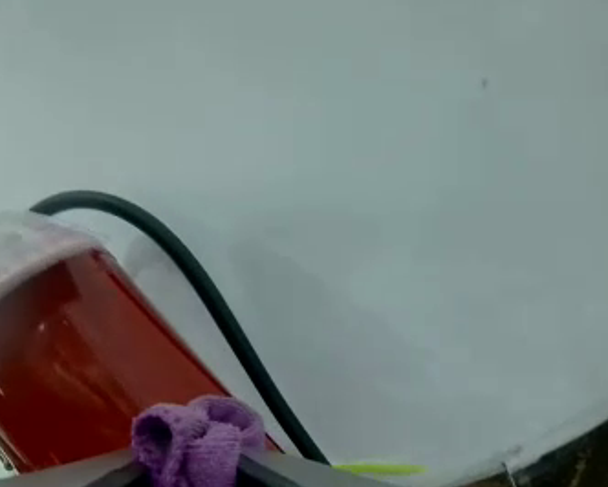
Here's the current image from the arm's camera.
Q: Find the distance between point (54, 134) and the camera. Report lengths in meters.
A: 0.184 m
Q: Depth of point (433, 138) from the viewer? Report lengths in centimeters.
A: 13.5 cm
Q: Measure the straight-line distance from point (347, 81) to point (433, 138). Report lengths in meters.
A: 0.047 m
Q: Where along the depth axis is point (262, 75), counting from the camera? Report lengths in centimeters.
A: 14.4 cm
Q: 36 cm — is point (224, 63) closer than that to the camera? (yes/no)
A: Yes
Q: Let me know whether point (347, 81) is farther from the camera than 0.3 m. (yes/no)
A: No
